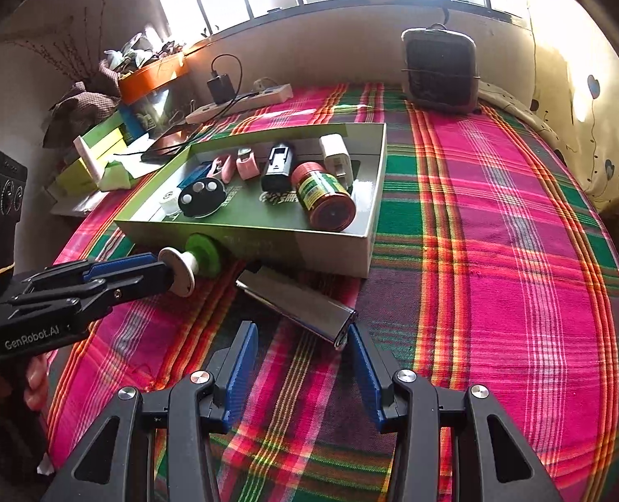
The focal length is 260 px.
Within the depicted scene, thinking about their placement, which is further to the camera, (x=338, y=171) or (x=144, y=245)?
(x=144, y=245)

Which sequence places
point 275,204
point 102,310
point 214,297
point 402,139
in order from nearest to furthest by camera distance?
point 102,310, point 214,297, point 275,204, point 402,139

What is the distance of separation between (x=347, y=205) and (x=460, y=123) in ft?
0.862

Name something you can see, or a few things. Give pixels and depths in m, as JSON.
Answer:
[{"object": "plaid cloth", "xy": [488, 276], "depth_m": 0.128}, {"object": "silver rectangular case", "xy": [298, 307], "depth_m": 0.132}]

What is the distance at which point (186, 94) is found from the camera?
60.5cm

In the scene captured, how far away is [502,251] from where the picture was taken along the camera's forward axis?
137 millimetres

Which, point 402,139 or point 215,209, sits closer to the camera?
point 215,209

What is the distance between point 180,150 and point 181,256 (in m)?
0.341

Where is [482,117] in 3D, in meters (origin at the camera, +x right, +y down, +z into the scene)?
(0.272, -0.214, 0.289)

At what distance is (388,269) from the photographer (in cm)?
14.8

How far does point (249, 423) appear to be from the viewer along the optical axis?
10.3 cm

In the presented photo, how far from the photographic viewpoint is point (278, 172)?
20.7 centimetres

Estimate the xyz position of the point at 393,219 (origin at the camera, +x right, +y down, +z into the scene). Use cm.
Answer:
(6.0, -2.3, 17.5)

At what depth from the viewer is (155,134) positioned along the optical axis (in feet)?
1.927

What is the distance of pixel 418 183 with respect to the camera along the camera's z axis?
0.645ft

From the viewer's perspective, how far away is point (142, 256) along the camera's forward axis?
16.2 centimetres

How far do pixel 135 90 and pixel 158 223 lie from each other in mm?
603

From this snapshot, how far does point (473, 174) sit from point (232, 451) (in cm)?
27.7
